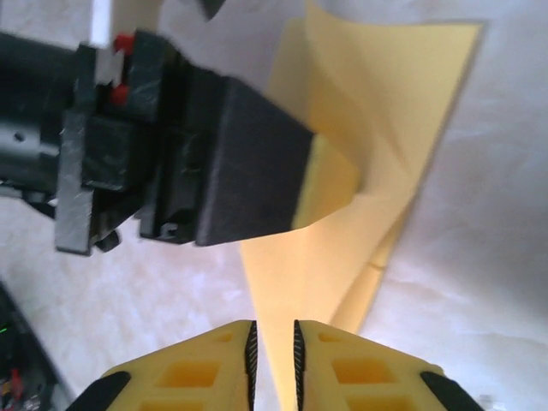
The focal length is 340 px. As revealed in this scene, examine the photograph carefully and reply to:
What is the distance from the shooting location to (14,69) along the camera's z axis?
10.4 centimetres

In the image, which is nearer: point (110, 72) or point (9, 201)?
point (110, 72)

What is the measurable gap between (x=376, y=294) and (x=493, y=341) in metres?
0.046

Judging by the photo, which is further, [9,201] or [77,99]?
[9,201]

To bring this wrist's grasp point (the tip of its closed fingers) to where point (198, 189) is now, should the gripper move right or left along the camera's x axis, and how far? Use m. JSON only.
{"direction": "left", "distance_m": 0.027}

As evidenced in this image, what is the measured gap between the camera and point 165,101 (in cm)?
10.0

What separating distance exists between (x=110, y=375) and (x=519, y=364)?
0.435 feet

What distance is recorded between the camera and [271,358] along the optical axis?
7.14 inches

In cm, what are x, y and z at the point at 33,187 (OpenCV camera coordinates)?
(-8.7, -0.8, 12.1)

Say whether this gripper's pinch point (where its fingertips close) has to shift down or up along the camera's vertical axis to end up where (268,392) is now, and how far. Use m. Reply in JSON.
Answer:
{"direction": "down", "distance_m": 0.064}

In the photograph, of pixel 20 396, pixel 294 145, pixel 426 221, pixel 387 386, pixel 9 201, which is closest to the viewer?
pixel 387 386

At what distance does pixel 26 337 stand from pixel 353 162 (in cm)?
41.1

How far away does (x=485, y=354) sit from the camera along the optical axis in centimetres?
12.5

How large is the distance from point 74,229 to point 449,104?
0.141 meters

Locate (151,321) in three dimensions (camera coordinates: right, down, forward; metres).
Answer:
(-0.090, 0.082, 0.245)

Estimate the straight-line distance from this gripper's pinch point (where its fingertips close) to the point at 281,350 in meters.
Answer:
0.093

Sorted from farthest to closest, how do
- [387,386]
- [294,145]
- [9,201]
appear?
[9,201]
[294,145]
[387,386]

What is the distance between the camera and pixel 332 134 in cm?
16.3

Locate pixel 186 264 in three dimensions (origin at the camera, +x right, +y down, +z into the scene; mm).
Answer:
(-58, 36, 223)

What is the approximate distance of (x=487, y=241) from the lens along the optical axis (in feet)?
0.410

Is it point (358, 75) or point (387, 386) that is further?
point (358, 75)

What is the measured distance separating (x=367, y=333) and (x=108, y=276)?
8.76 inches

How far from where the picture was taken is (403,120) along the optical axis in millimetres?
144

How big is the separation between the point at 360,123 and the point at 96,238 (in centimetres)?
11.8

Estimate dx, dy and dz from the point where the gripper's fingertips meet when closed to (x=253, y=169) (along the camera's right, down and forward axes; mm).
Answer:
(-8, -49, 18)

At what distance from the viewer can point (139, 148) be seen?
3.81 inches

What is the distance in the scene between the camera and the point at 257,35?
0.630 ft
